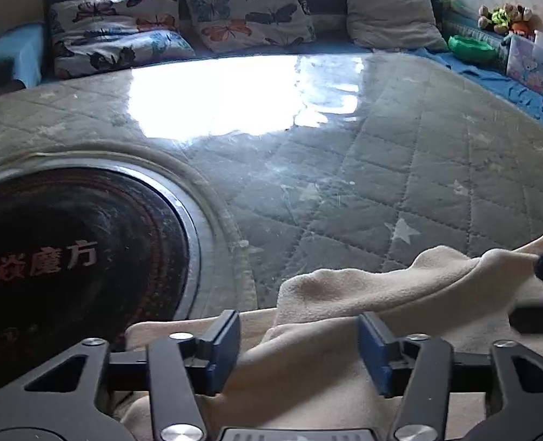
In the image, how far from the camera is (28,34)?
1.278 meters

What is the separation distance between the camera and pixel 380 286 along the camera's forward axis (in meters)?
0.199

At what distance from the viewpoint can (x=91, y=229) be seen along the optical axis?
0.821ft

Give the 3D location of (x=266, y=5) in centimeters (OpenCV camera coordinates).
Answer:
(-4.0, -102.8, 173.6)

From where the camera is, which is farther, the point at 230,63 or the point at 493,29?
the point at 493,29

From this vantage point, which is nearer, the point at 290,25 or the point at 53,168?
the point at 53,168

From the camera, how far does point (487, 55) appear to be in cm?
179.2

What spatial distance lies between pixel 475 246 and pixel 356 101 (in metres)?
0.244

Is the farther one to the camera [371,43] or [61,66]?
[371,43]

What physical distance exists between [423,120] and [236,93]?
208mm

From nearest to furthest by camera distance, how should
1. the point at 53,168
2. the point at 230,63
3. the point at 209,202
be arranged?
1. the point at 209,202
2. the point at 53,168
3. the point at 230,63

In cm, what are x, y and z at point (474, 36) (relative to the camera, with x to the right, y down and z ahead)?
(116.3, -108.5, 195.7)

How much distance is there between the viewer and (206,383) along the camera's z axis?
0.101m

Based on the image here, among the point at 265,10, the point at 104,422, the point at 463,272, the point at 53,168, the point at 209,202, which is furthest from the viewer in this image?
the point at 265,10

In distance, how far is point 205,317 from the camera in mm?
197

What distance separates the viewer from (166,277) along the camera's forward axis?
0.221 m

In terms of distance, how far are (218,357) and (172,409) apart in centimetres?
3.9

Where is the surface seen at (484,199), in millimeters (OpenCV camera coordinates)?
(174, -18, 297)

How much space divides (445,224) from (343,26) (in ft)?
6.825

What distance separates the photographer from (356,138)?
0.362 m

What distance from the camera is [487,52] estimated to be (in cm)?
178.4

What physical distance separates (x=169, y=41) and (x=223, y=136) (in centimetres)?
141.3

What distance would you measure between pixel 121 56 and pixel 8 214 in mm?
1384
